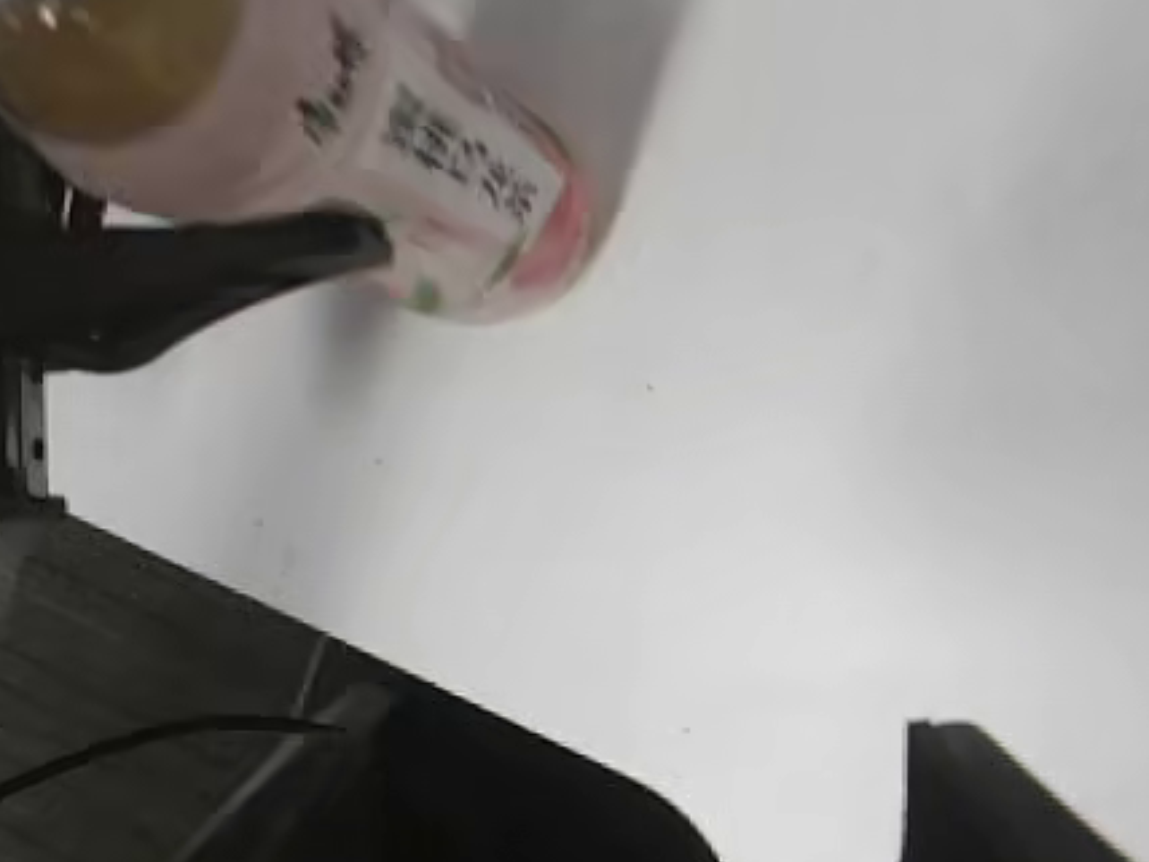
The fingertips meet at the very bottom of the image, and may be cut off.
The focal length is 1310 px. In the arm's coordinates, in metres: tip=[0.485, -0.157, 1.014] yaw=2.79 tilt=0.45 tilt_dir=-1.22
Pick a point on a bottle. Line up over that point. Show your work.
Bottle: pixel (191, 87)
Spot straight below the gripper: (894, 570)
Offset right in the image ≈ -0.085 m
Offset up in the image ≈ 0.087 m
Image right, in the arm's axes = (cos(yaw), sin(yaw)) = (cos(2.79), sin(2.79)) = (-0.939, 0.344)
Image up, in the arm's axes = (-sin(yaw), cos(yaw)) = (-0.344, -0.939)
Move = offset right * image right + offset up * image up = -0.085 * (-0.939, 0.344) + 0.087 * (-0.344, -0.939) = (0.050, -0.111) m
Target = tip + move = (0.485, -0.157) + (0.050, -0.111) = (0.535, -0.268) m
Distance to move = sqrt(0.050^2 + (-0.111)^2) = 0.122 m
Already lined up (within 0.02 m)? 0.122 >= 0.02, so no
